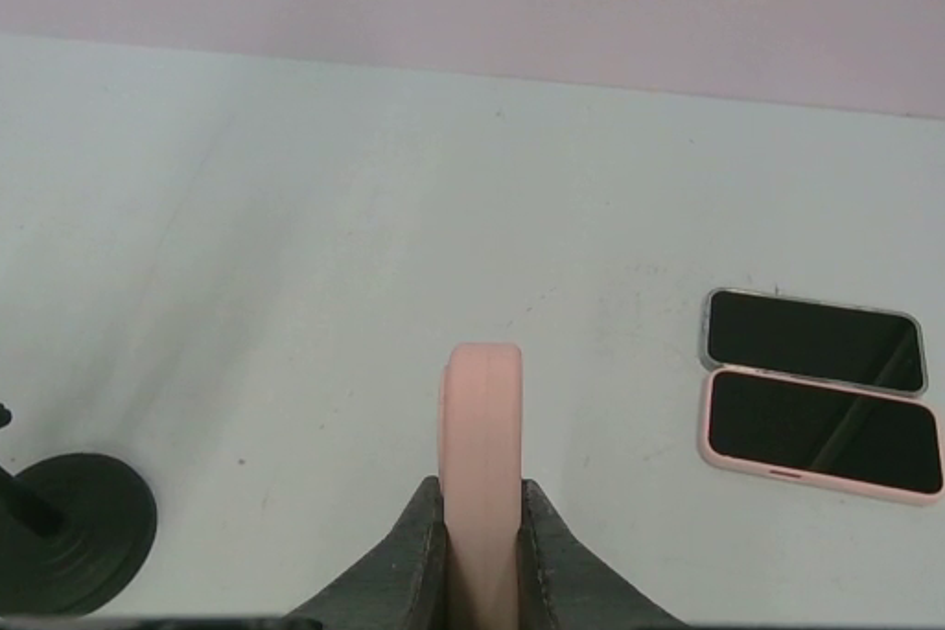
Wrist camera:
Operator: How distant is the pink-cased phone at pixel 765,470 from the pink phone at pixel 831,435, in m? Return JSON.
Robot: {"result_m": 0.053}
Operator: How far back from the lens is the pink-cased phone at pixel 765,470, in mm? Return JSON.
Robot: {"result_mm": 455}
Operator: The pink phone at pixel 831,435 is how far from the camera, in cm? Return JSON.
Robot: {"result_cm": 46.4}
